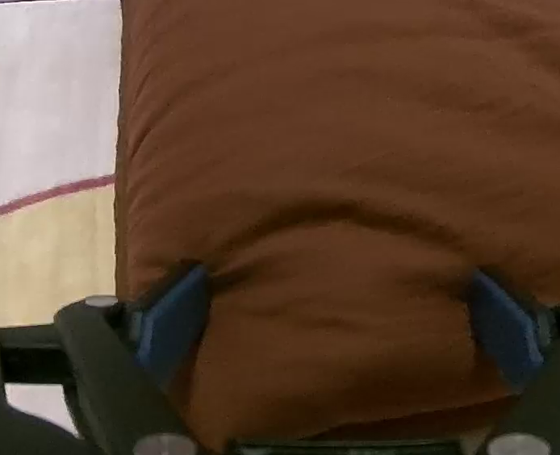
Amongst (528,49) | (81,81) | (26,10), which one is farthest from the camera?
(26,10)

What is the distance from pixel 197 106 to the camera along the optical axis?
0.596 feet

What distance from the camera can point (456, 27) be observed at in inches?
7.87

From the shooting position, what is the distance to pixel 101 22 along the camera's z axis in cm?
35.8

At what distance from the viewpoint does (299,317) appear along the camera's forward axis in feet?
0.476

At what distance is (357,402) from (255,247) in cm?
4.6

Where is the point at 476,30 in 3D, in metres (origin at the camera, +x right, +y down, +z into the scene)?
(0.071, -0.071, 0.201)

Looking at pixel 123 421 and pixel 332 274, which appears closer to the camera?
pixel 123 421

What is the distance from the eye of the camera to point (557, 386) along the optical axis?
74 millimetres

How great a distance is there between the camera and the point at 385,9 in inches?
7.90

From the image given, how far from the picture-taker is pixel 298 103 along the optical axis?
17.5cm

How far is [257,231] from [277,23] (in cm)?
8.3

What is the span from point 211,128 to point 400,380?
89mm

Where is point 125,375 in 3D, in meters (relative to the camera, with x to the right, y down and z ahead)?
(-0.022, 0.021, 0.081)

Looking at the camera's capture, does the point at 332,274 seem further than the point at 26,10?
No

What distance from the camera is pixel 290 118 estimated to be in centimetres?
17.1

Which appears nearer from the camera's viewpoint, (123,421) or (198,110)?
(123,421)

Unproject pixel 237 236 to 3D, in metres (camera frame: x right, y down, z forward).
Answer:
(-0.011, 0.002, 0.154)

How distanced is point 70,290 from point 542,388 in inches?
7.17

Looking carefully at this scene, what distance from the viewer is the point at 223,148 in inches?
6.64

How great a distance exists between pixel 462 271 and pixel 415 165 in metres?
0.033

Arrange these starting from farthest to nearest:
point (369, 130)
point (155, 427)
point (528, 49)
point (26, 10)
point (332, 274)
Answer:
point (26, 10) → point (528, 49) → point (369, 130) → point (332, 274) → point (155, 427)

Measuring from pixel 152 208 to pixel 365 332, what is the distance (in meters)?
0.068
